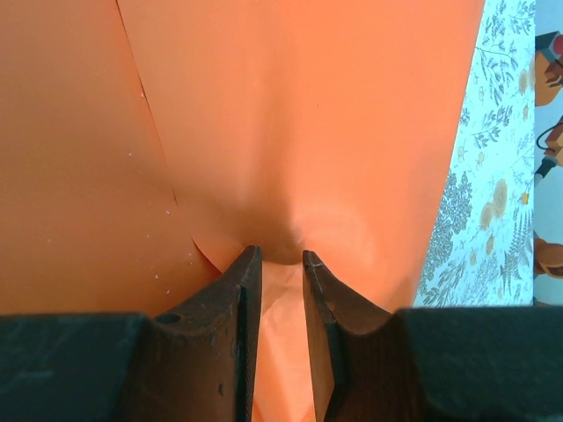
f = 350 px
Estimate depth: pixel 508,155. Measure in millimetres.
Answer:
Close to 393 mm.
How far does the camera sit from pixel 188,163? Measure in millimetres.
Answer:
I'd say 137 mm.
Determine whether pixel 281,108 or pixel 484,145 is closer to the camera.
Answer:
Pretty sure it's pixel 281,108.
